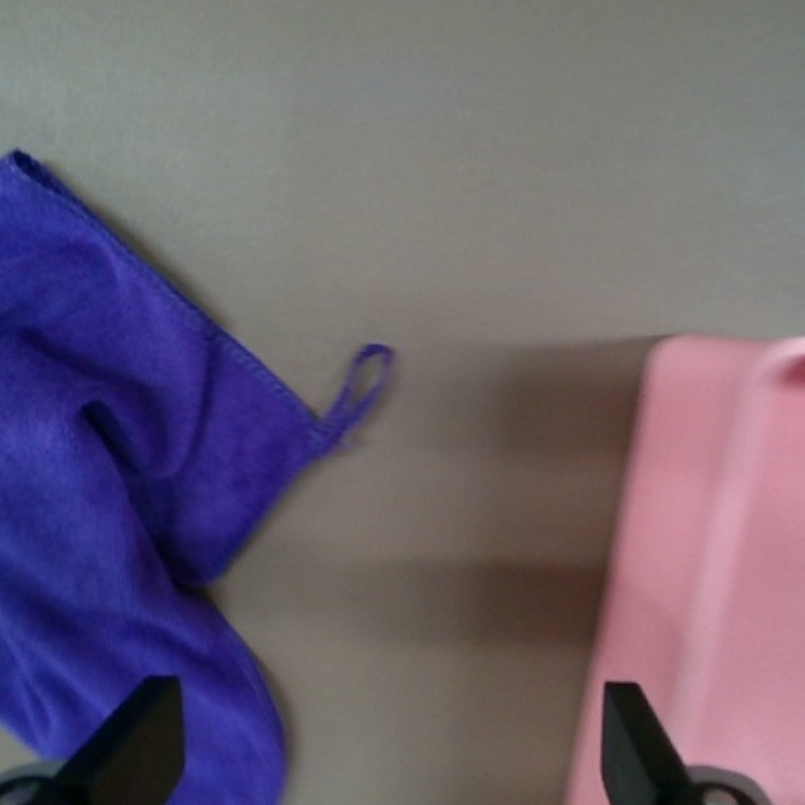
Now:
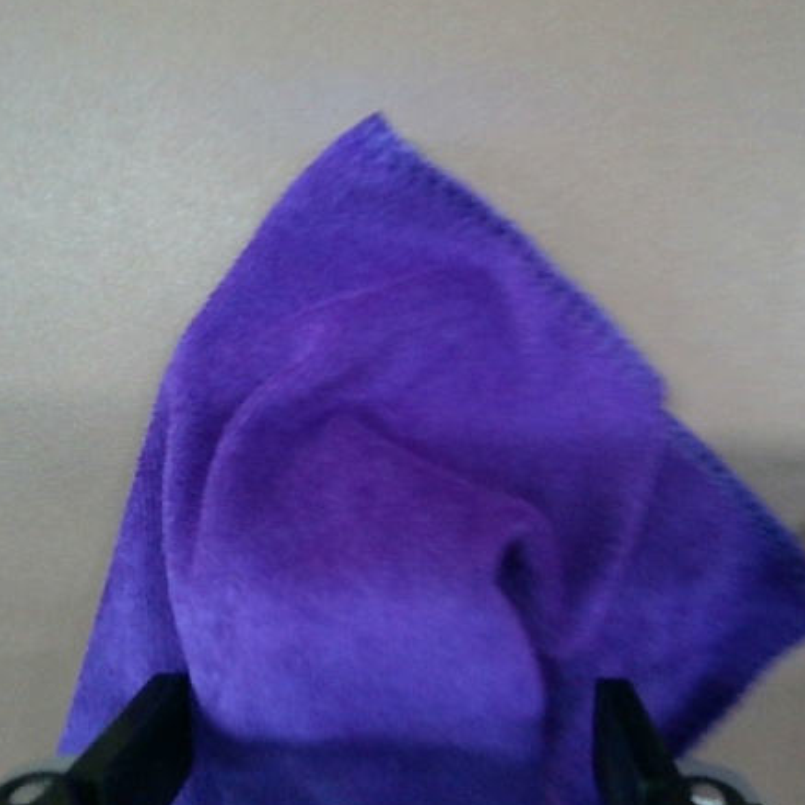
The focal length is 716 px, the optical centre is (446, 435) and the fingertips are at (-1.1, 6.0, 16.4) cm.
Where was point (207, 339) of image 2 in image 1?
out of view
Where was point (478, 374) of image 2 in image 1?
[103, 309]
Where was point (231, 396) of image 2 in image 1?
out of view
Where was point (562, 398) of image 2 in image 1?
[147, 325]
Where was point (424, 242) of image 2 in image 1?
[60, 228]
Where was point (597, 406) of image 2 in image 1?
[164, 329]
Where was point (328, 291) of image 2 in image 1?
[3, 257]
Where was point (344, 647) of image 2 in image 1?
out of view
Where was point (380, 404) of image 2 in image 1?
[43, 327]
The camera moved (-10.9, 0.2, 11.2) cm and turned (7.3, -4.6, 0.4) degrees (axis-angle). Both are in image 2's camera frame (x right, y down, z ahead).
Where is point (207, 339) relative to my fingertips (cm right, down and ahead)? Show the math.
Match in image 1: out of view, so can't triangulate
Depth by eye: about 15.0 cm
Right of the camera = (x - centre x) * depth / focal length = (207 - 446) * 15.0 / 716 = -5.0 cm
Down from the camera = (y - centre y) * depth / focal length = (339 - 435) * 15.0 / 716 = -2.0 cm
From the fingertips = (right, down, depth) - fingertips = (-5.0, -2.0, 15.0) - (-1.1, 6.0, 16.4) = (-3.9, -8.0, -1.4) cm
Between the fingers? no
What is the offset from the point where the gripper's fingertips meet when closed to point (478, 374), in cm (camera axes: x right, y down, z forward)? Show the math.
Match in image 1: (103, 309)
Lens distortion: small
With the camera's turn undone = (103, 309) rotated by (-7.3, 4.6, -0.4) degrees = (175, 406)
Shift in x = 175 - 478 = -303 px
Pixels from centre = 175 - 446 = -271 px
Depth = (focal length * move right - pixels from centre * move ahead) / shift = (716 * (-10.9) - (-271) * 11.2) / (-303) = (-7804.4 - (-3035.2)) / (-303) = -4769.2 / (-303) = 15.7 cm
Right of the camera = (x - centre x) * depth / focal length = (478 - 446) * 15.7 / 716 = 0.7 cm
Down from the camera = (y - centre y) * depth / focal length = (374 - 435) * 15.7 / 716 = -1.3 cm
From the fingertips = (right, down, depth) - fingertips = (0.7, -1.3, 15.7) - (-1.1, 6.0, 16.4) = (1.8, -7.3, -0.7) cm
Between the fingers? no
